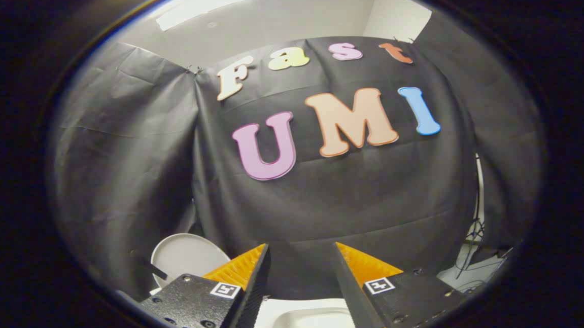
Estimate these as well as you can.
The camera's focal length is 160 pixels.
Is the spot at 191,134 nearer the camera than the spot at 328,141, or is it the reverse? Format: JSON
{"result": "spot at 328,141"}
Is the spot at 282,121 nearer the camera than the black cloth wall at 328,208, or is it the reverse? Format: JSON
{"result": "black cloth wall at 328,208"}
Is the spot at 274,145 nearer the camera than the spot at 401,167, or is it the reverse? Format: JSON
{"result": "spot at 401,167"}
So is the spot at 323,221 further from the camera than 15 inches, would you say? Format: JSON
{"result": true}
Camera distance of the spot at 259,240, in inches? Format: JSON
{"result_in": 24.8}
